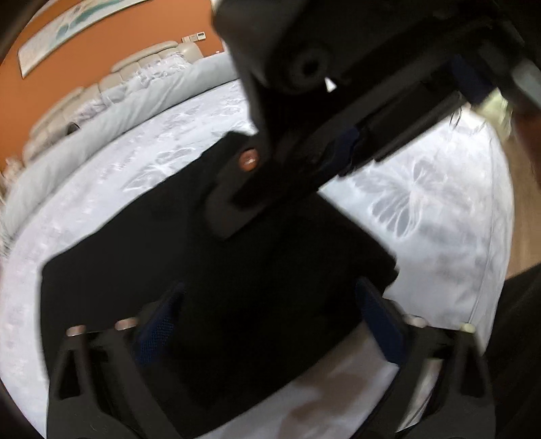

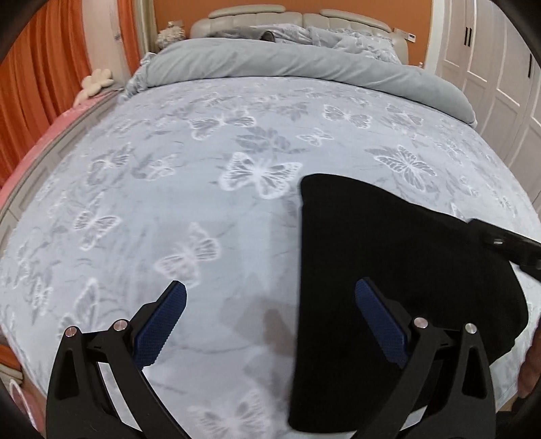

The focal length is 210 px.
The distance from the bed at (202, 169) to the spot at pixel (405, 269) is 30cm.
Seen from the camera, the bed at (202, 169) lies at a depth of 30cm.
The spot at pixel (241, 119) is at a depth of 41cm.
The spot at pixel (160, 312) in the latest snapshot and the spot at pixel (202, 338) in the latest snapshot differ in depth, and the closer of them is the spot at pixel (160, 312) in the latest snapshot.
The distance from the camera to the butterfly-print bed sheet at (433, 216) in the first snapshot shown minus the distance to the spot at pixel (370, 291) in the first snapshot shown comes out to 6cm.
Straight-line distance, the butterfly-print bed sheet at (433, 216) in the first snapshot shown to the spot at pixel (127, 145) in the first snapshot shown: 72cm.
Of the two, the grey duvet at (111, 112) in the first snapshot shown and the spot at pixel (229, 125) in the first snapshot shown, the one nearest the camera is the spot at pixel (229, 125) in the first snapshot shown.
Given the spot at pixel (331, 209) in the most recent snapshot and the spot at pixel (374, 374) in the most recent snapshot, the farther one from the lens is the spot at pixel (331, 209) in the most recent snapshot.
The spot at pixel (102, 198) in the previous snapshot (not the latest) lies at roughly 30cm from the camera.
